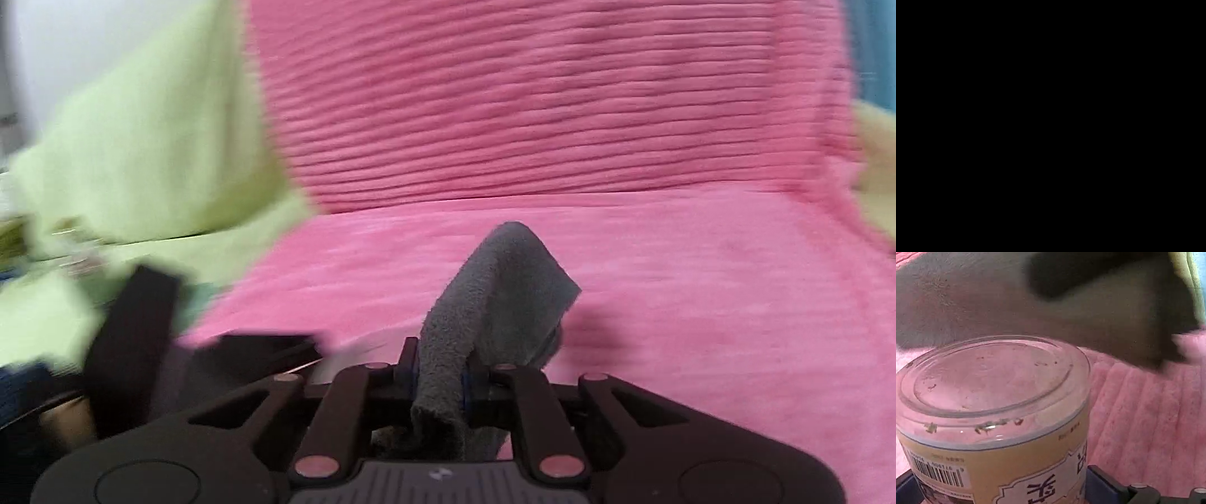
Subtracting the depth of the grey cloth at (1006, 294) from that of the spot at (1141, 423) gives 8 cm.
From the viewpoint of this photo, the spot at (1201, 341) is 31 cm away.
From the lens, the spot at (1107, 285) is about 10 cm away.
